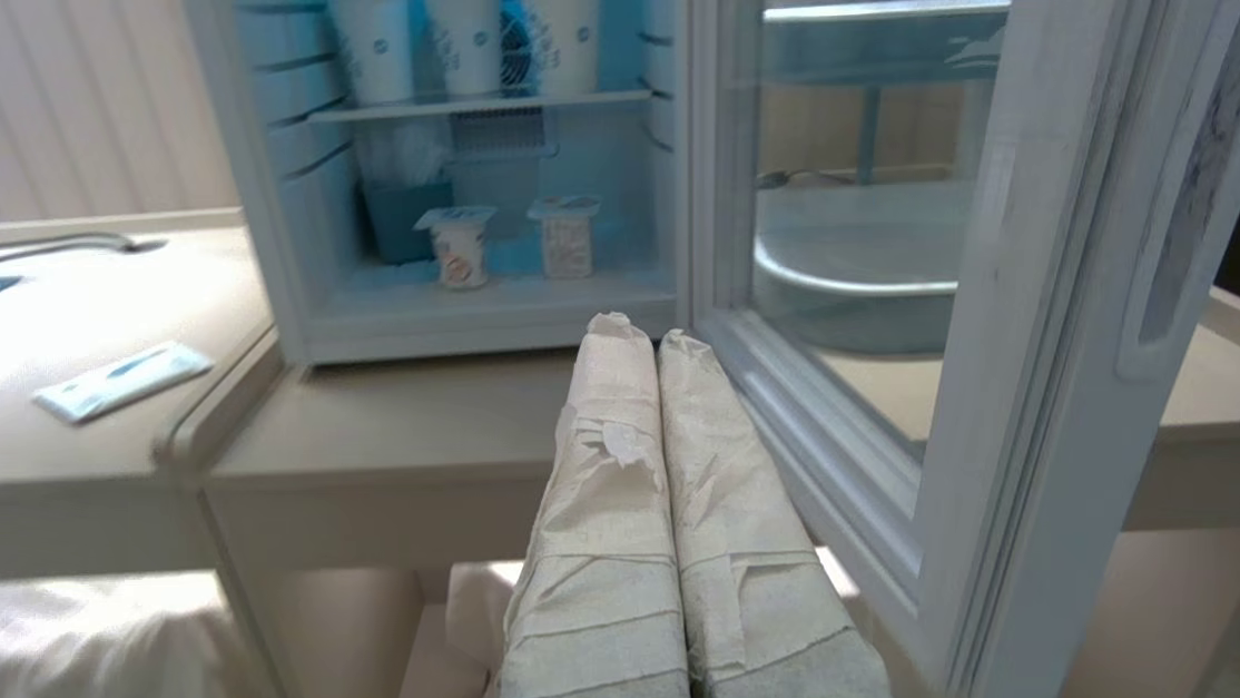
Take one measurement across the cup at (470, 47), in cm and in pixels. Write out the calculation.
True size ≈ 5.9 cm
Edge pixels: (434, 49), (500, 46)
Size in pixels = √((500 − 434)² + (49 − 46)²) = 66 px
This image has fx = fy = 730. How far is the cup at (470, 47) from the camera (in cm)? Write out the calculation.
Distance from the camera = focal length × true size ÷ size in pixels = 730 × 5.9 ÷ 66 = 65.3 cm
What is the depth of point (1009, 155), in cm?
21.4
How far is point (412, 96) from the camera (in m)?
0.67
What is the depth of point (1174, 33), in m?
0.17
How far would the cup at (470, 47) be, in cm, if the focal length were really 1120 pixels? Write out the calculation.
Distance from the camera = focal length × true size ÷ size in pixels = 1120 × 5.9 ÷ 66 = 100.1 cm
